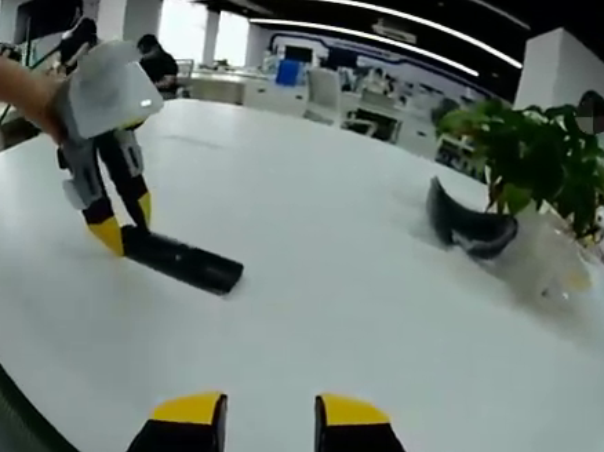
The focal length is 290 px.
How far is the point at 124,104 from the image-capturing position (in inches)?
7.07

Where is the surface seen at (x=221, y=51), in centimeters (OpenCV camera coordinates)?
(-133.7, -320.4, 445.5)

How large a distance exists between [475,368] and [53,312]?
406 millimetres

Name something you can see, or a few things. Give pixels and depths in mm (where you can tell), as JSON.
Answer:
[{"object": "remote", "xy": [185, 265], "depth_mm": 258}, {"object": "potted plant", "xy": [538, 164]}]

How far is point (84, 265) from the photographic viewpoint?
0.777 feet

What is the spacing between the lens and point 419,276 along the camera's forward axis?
0.348 m

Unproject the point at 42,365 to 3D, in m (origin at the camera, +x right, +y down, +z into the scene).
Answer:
(-0.194, 0.102, 0.134)

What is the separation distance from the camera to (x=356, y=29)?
4391 mm

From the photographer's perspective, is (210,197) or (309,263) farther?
(210,197)

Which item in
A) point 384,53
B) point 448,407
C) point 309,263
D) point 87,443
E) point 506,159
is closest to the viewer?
point 87,443

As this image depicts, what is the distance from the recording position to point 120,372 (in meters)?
0.159

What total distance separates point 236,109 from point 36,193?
86.8 centimetres

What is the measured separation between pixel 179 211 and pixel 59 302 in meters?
0.198

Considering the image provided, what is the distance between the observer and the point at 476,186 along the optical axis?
0.890m

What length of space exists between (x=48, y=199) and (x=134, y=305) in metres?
0.286

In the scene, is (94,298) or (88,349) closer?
(88,349)

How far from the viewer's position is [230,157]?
1.852 feet

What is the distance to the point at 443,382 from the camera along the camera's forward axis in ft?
0.700
